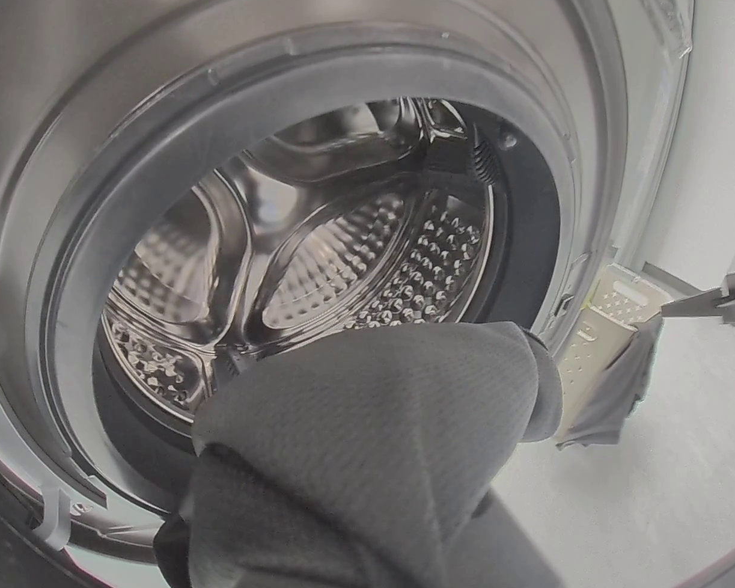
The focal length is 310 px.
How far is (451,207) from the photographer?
0.45 metres

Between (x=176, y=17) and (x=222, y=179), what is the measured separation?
0.30m

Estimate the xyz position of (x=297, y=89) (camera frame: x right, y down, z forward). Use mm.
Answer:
(-20, -53, 71)

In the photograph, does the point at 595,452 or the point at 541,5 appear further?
the point at 595,452

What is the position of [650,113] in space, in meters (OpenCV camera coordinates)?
(0.254, -0.151, 0.181)

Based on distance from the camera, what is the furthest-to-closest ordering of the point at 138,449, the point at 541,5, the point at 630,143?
the point at 630,143 > the point at 138,449 > the point at 541,5

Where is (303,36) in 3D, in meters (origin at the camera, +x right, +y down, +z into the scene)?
(-0.019, -0.067, 0.065)

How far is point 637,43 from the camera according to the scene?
4.78 inches

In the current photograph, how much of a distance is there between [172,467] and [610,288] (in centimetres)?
103.6

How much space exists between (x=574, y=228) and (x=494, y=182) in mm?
78

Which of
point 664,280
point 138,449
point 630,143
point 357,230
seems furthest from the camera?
point 664,280

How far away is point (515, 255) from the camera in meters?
0.25

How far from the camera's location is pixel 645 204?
4.886ft

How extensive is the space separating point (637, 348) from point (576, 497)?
348mm

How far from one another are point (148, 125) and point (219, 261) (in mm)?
355

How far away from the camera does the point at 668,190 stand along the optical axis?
1.41 m

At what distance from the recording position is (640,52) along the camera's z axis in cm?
12.8

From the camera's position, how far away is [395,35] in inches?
2.92

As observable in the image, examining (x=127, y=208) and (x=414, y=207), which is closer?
(x=127, y=208)

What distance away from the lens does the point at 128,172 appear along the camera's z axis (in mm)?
64

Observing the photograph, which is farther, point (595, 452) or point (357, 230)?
point (595, 452)

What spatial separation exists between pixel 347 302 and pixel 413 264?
133 millimetres

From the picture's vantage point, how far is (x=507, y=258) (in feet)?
0.85
